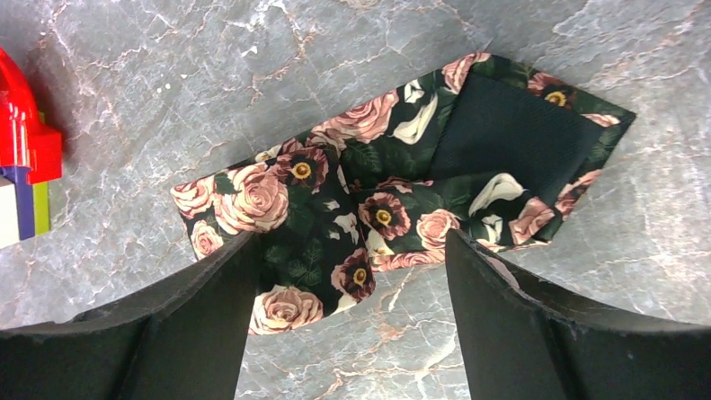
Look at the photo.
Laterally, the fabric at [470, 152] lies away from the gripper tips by 46 mm to the right.
